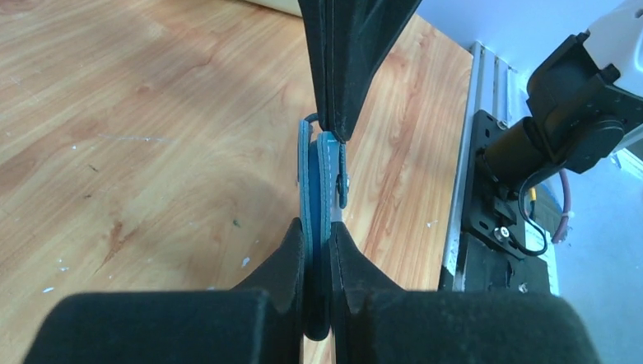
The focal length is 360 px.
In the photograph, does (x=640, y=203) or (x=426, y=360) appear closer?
(x=426, y=360)

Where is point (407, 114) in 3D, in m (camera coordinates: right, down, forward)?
(0.093, -0.072, 0.380)

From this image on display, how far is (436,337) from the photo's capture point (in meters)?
0.03

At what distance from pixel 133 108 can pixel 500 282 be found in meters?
0.32

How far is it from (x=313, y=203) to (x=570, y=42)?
291mm

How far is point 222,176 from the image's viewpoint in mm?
240

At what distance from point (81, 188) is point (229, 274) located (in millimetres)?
94

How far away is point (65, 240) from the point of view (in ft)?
0.59

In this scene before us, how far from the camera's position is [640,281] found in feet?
1.35

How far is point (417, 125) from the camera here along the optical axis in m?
0.38

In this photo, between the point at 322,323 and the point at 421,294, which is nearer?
the point at 421,294

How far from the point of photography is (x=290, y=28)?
0.37 m

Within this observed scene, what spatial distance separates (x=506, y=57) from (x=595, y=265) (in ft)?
1.23

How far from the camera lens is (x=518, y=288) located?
0.999 feet

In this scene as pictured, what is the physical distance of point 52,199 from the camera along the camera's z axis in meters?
0.19

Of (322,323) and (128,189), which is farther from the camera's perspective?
(128,189)

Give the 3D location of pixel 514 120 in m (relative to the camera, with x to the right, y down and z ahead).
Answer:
(0.269, -0.086, 0.490)

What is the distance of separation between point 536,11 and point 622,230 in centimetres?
34.3

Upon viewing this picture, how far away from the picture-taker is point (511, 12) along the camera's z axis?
1.809 ft

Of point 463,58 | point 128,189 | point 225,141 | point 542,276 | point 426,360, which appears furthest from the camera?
point 463,58

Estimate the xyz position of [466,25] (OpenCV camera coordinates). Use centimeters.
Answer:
(24.1, -25.9, 58.5)

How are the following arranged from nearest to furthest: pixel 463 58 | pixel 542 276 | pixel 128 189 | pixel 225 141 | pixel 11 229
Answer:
pixel 11 229 → pixel 128 189 → pixel 225 141 → pixel 542 276 → pixel 463 58

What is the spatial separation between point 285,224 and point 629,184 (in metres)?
0.60
